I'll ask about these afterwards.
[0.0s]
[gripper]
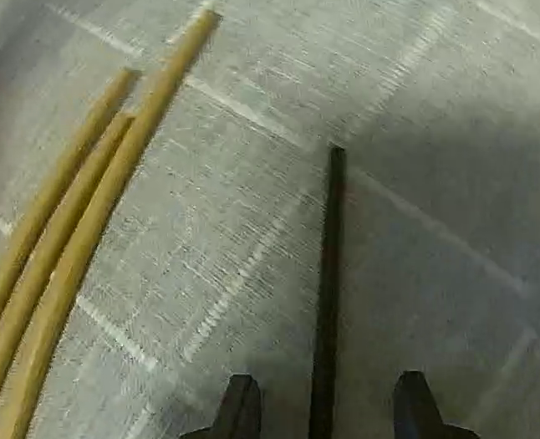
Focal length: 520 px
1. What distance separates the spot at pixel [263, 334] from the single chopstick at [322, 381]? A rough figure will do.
I'd say 0.02 m.
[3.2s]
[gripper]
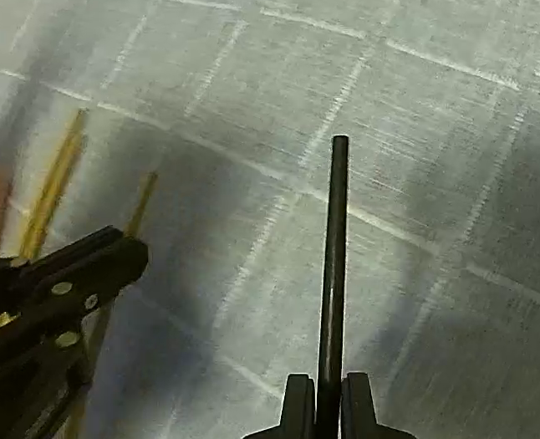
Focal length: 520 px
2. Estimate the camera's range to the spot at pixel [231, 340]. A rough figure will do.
The depth is 0.19 m.
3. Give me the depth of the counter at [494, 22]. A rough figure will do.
Somewhere near 0.19 m.
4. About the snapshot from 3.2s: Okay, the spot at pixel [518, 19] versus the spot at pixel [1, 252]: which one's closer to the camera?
The spot at pixel [518, 19], by the look of it.
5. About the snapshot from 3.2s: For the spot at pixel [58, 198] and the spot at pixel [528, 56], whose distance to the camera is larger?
Looks like the spot at pixel [58, 198].
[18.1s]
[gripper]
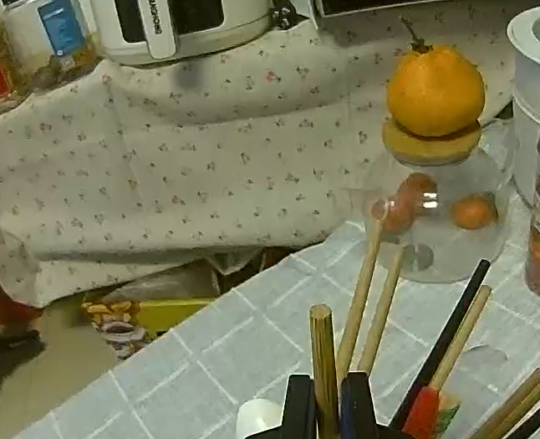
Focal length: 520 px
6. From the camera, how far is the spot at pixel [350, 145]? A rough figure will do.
The camera is 0.66 m from the spot at pixel [350, 145].
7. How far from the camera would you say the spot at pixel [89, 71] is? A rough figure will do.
Somewhere near 0.63 m.
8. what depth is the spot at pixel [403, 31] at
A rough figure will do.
I'd say 0.57 m.
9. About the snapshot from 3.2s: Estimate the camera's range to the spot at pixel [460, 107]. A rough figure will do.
Somewhere near 0.18 m.
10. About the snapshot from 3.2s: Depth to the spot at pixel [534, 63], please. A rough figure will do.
The depth is 0.17 m.
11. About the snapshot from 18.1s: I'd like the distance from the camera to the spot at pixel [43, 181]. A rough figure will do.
Somewhere near 0.68 m.
